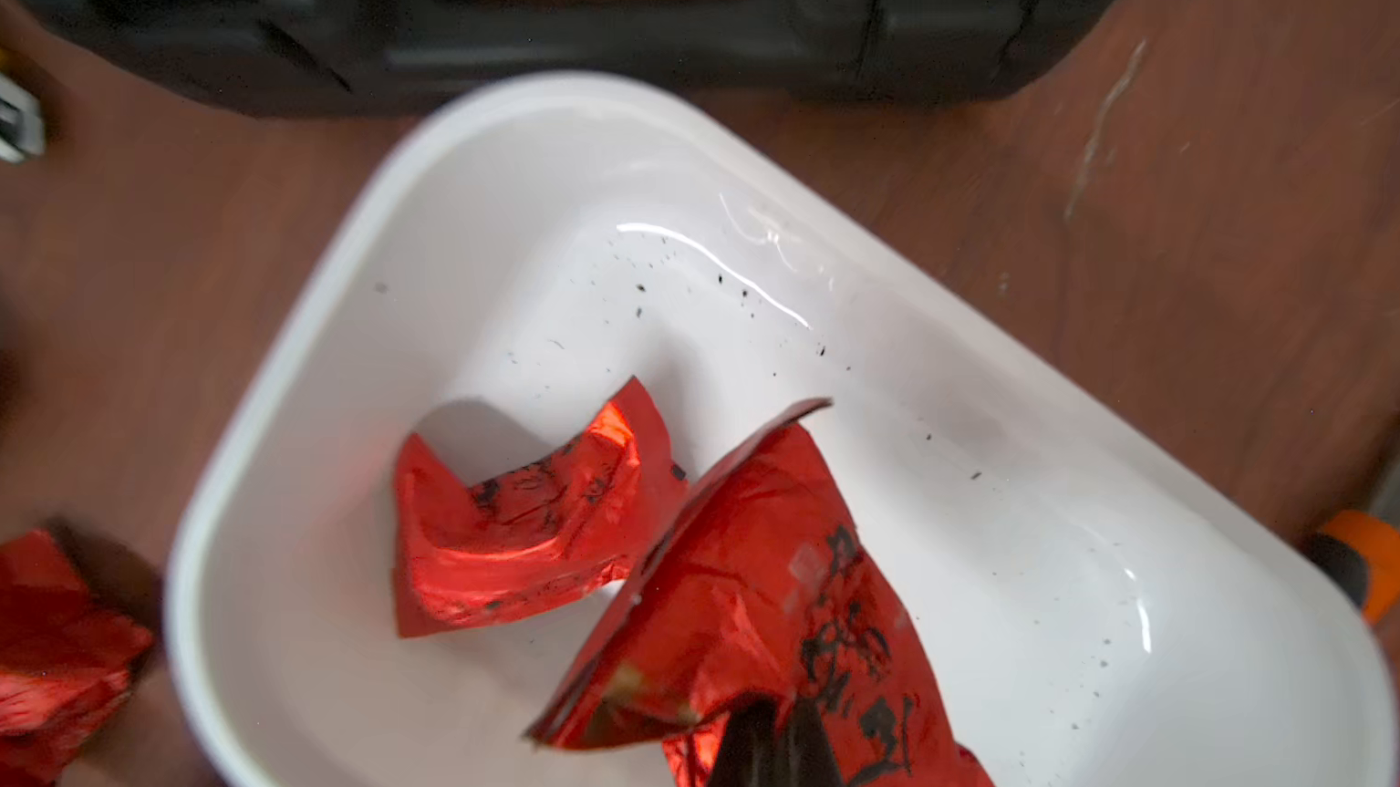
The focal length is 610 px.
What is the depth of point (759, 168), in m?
0.121
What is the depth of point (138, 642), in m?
0.183
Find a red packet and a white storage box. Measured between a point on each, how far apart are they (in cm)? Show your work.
Red packet: pixel (511, 546), depth: about 15.4 cm
White storage box: pixel (1162, 671), depth: about 19.3 cm
Gap across the image: about 19.3 cm
Depth gap = 19.3 - 15.4 = 3.9 cm
Total distance = sqrt(gap across the image^2 + depth gap^2) = sqrt(19.3^2 + 3.9^2) = 19.7 cm
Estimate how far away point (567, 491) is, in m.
0.160
